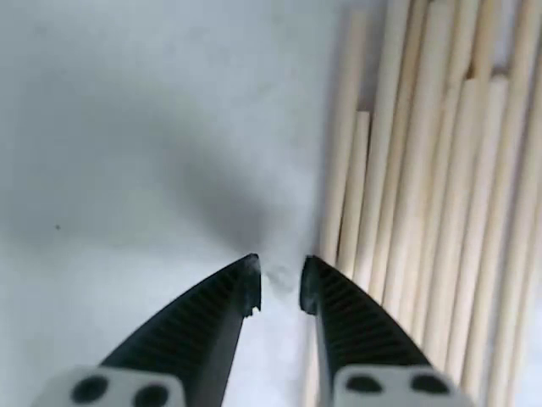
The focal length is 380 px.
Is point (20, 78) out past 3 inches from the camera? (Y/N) Y
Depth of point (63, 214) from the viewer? Estimated at 5.2 inches.
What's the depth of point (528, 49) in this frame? Roughly 4.6 inches.
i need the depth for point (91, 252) Maybe 5.3 inches.
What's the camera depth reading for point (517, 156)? It's 5.0 inches away.
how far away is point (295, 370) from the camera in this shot About 6.1 inches from the camera.
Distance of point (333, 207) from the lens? 5.2 inches or so.
